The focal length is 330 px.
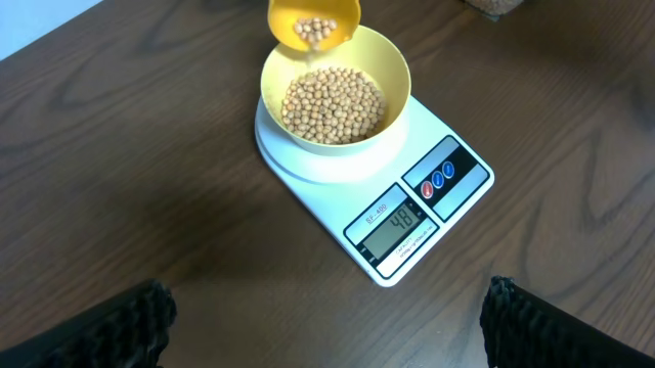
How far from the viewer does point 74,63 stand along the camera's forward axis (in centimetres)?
37.6

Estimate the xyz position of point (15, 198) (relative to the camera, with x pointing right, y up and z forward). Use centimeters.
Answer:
(-30.1, -1.4, 31.5)

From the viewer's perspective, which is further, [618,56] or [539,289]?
[618,56]

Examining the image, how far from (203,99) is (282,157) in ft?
0.445

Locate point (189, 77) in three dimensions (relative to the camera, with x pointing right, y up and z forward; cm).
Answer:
(-15.6, 11.9, 36.7)

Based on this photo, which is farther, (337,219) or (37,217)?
(37,217)

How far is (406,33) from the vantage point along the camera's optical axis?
0.389 metres

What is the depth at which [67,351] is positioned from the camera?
0.060 m

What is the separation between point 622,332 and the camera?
27.0cm

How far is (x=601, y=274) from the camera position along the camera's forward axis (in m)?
0.287

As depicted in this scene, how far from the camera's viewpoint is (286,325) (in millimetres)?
273

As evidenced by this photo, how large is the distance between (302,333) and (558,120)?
331 millimetres

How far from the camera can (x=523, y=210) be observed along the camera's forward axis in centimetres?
30.9

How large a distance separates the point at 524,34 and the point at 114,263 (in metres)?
0.498

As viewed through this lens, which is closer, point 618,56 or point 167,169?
point 167,169

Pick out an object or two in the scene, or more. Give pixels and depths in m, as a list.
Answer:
- grey display [394,234]: 0.284 m

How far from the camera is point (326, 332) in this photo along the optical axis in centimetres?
27.1

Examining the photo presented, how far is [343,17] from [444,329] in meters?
0.257
